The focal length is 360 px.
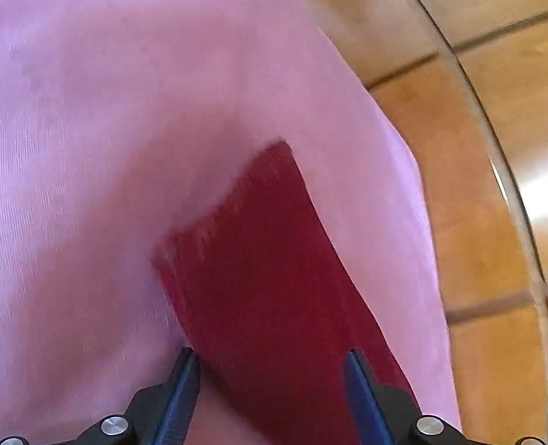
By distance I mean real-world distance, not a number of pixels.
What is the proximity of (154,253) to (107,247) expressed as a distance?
1.9 centimetres

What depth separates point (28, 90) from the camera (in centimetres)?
9.6

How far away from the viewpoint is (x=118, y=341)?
3.90 inches

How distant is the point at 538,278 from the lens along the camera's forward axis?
1.363ft

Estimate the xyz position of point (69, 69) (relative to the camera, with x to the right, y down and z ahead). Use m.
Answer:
(-0.075, -0.060, 0.111)

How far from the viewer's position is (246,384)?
13.3cm

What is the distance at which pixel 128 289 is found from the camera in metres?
0.108

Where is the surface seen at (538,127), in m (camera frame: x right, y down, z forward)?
(0.384, -0.155, 0.414)

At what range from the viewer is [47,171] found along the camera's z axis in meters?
0.095

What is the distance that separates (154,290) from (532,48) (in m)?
0.608

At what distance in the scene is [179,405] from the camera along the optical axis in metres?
0.085

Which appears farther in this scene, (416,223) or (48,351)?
(416,223)

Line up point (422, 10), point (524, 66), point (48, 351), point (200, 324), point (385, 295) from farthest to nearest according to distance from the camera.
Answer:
point (422, 10)
point (524, 66)
point (385, 295)
point (200, 324)
point (48, 351)

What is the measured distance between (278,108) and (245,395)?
16.9cm

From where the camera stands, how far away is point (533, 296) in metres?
0.419

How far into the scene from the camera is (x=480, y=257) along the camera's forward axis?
1.551ft

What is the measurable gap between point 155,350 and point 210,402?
0.031 m

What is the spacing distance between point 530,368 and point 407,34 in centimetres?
57.1

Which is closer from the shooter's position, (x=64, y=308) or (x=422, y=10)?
(x=64, y=308)

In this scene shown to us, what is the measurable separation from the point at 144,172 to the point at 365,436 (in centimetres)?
11.4

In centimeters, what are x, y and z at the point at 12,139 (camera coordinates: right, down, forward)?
(-8.0, -2.9, 8.8)

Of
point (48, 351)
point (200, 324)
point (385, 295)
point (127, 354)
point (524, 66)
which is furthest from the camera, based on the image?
point (524, 66)

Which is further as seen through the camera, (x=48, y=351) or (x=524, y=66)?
(x=524, y=66)
